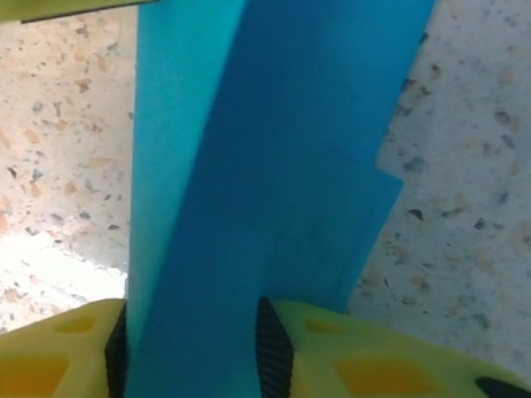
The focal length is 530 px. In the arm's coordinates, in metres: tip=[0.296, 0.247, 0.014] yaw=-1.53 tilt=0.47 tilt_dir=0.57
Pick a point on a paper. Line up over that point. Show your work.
Paper: at (295, 111)
Going straight down, the gripper lands at: (197, 324)
Offset right in the image: about 0.017 m
Offset up in the image: about 0.037 m
Image right, in the arm's axes = (cos(yaw), sin(yaw)) = (cos(-1.53), sin(-1.53)) = (0.041, -0.999)
Image up, in the arm's axes = (-sin(yaw), cos(yaw)) = (0.999, 0.041)
Move = offset right * image right + offset up * image up = 0.017 * (0.041, -0.999) + 0.037 * (0.999, 0.041) = (0.038, -0.015) m
Goal = tip + move = (0.296, 0.247) + (0.038, -0.015) = (0.334, 0.232) m
Distance to move = sqrt(0.038^2 + (-0.015)^2) = 0.041 m
Lined up already (within 0.02 m)? 0.041 >= 0.02, so no
